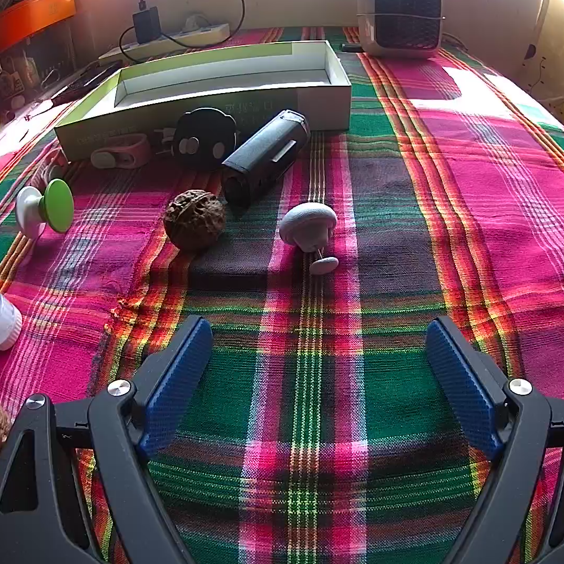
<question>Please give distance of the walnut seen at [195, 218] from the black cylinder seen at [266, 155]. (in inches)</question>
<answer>2.1 in</answer>
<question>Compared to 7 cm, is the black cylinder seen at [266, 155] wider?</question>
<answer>no</answer>
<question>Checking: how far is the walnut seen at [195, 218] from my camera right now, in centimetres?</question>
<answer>13.8 cm</answer>
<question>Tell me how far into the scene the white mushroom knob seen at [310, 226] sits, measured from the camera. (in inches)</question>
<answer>5.3 in</answer>
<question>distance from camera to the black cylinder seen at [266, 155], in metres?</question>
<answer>0.165 m</answer>
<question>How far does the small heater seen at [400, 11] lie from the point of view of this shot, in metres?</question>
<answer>0.323 m</answer>
